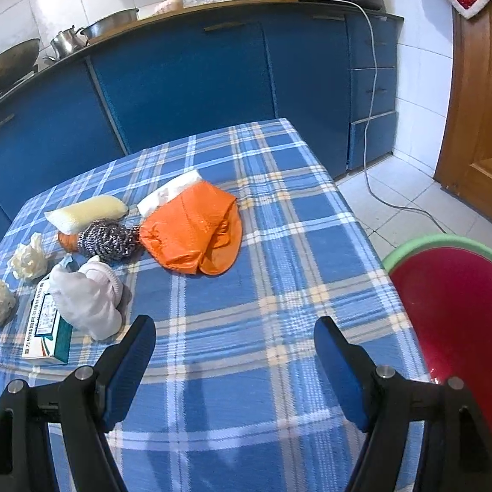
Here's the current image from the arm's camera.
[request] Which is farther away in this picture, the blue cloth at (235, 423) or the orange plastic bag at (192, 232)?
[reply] The orange plastic bag is more distant.
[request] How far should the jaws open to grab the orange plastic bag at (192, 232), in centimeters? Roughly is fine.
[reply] My estimate is 9 centimeters.
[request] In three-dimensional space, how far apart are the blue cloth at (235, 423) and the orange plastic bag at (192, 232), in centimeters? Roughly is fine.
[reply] About 15 centimeters apart.
